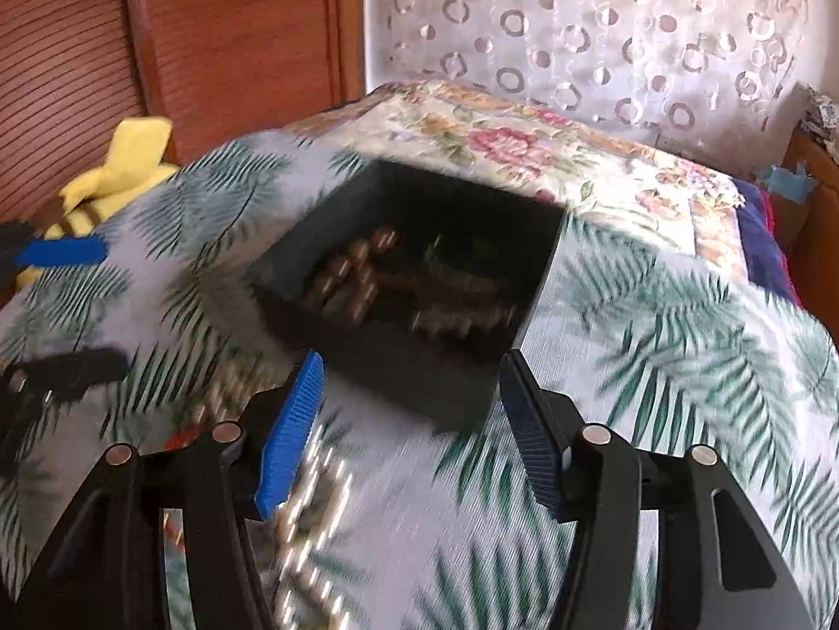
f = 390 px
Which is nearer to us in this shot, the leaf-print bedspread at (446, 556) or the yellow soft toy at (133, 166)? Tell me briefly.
The leaf-print bedspread, by the look of it.
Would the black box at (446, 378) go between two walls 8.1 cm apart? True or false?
False.
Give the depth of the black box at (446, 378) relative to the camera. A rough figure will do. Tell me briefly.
That's 14 cm.
